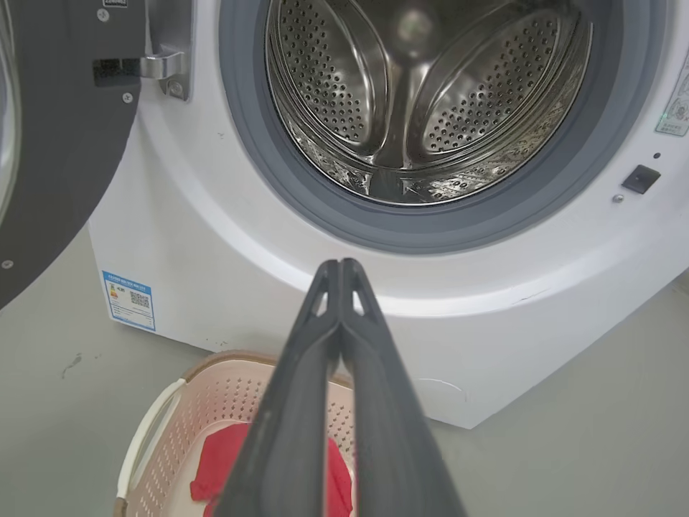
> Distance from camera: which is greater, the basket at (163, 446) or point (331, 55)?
point (331, 55)
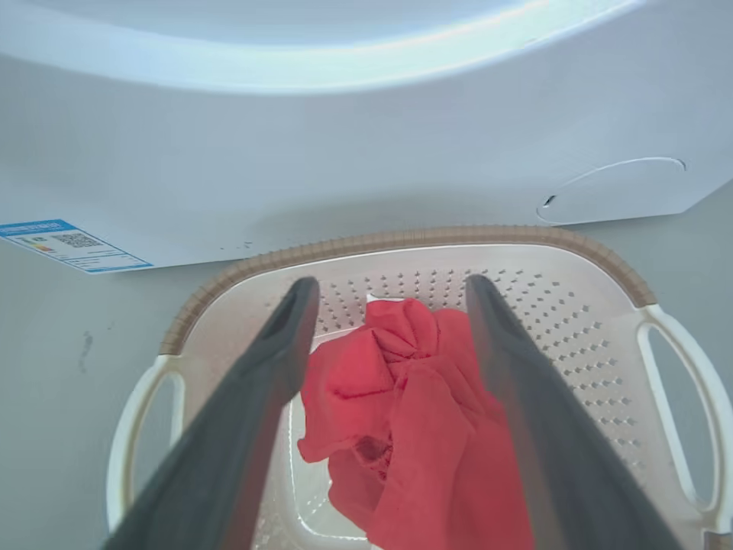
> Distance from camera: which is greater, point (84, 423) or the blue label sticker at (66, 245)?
point (84, 423)
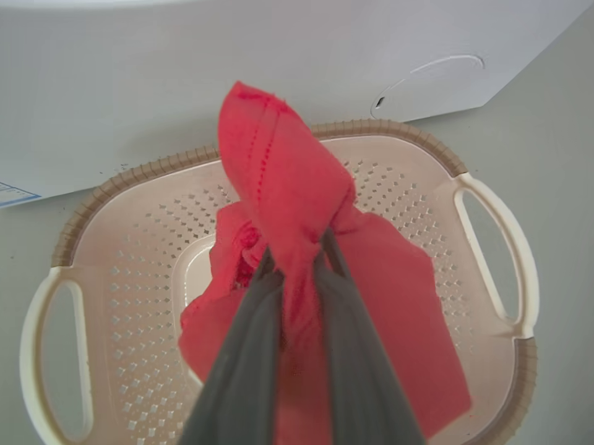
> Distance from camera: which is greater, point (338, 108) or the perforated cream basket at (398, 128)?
point (338, 108)
